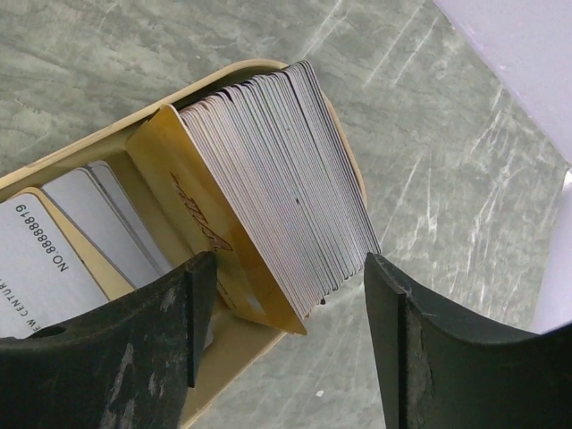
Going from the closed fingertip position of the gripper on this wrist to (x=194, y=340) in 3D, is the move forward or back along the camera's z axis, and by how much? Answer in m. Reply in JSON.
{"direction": "back", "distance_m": 0.029}

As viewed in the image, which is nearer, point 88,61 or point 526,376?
point 526,376

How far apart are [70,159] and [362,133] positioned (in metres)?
0.164

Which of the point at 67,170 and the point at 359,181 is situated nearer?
the point at 67,170

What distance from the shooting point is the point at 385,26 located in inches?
9.45

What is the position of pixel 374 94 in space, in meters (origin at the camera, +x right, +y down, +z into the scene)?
(0.056, -0.075, 0.239)

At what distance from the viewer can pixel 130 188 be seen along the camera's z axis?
145 mm

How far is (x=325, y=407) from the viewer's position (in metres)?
0.235

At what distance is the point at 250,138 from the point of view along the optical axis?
128mm

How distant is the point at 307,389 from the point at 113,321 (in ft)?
0.559

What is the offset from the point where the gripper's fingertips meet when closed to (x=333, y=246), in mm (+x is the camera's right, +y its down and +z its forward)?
(17, -6, 1)

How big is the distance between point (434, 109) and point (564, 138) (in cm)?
19.8

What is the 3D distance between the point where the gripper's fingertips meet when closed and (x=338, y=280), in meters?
0.021

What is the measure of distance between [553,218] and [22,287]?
0.461 m

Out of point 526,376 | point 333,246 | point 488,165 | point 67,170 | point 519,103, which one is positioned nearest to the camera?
point 526,376

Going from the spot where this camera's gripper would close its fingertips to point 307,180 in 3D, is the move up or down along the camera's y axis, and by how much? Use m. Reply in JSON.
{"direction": "up", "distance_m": 0.030}

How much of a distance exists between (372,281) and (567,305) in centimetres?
41.4

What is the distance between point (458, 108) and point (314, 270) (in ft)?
0.699

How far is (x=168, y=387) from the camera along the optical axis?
0.098 meters

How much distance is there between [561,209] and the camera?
451 millimetres

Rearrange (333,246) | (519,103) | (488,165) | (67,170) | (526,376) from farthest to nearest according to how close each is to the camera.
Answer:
(519,103)
(488,165)
(333,246)
(67,170)
(526,376)

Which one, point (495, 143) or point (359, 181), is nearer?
point (359, 181)

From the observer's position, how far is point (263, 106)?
12.9 centimetres

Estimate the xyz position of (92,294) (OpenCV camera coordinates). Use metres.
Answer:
(-0.066, 0.027, 0.136)

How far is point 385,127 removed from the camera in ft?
0.809

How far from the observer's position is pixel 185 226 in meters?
0.149

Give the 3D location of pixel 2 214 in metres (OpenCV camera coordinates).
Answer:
(-0.086, 0.000, 0.120)
